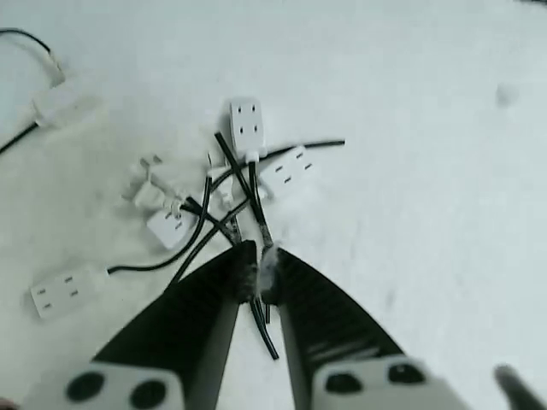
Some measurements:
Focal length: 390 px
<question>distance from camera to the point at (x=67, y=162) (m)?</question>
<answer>0.352 meters</answer>
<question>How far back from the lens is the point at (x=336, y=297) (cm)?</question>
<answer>10.9 centimeters</answer>
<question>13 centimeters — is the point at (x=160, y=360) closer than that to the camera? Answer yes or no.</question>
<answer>Yes</answer>
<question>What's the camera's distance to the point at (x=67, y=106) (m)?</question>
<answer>0.362 meters</answer>
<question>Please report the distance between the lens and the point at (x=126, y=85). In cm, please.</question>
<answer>37.2 centimeters</answer>
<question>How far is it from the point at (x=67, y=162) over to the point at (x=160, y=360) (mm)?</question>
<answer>319 millimeters</answer>
